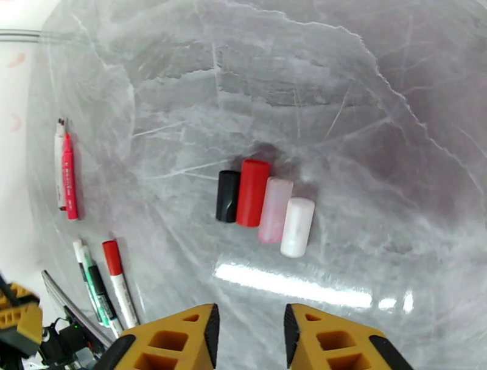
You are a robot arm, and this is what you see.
> If you ran np.flipud on the photo, which side would the short red plastic cap at <110, 247> appear on, right or left?
Left.
> Would the translucent white cap at <300, 211> need a longer hook than the short red plastic cap at <110, 247> to pull it in to the camera?
No.
> If the short red plastic cap at <110, 247> slides right in the image, does the sideways gap between it and the translucent white cap at <300, 211> get smaller?
Yes.
> Suppose you list the objects from nearest to farthest relative to the camera. Is the translucent white cap at <300, 211> listed earlier than the short red plastic cap at <110, 247>?
Yes.
